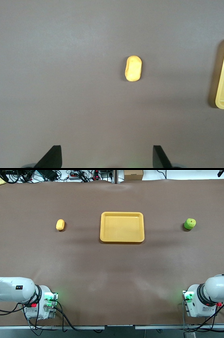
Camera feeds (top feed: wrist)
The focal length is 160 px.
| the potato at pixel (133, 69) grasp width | 2.2 in |
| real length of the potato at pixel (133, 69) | 3.6 in |
